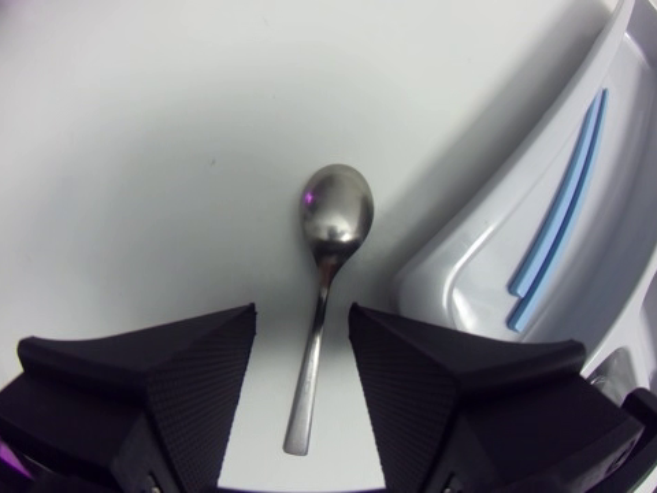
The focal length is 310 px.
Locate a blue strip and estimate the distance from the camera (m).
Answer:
(561, 206), 0.119 m

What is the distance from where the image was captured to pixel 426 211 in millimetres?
124

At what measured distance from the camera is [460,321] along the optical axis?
0.397 ft

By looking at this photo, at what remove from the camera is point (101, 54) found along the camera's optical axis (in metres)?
0.12

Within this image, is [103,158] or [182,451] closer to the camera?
[182,451]

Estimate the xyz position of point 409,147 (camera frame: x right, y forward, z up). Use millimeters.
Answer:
(35, 125, 42)

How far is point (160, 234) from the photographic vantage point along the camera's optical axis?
4.82 inches

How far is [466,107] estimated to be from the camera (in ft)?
0.41

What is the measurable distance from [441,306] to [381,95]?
9.3 cm

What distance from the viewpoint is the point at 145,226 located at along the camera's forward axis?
0.12m

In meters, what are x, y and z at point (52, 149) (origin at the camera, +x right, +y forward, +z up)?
(-0.161, 0.123, 0.055)

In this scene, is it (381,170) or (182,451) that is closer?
(182,451)

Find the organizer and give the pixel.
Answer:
(648, 163)

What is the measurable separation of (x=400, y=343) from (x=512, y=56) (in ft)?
0.53

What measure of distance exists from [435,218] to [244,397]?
0.11 meters

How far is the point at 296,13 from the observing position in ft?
0.41

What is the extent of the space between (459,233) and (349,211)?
5.5 cm

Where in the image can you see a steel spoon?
[336,207]

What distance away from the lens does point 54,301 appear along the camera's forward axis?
120 mm

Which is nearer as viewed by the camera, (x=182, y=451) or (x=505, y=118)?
(x=182, y=451)
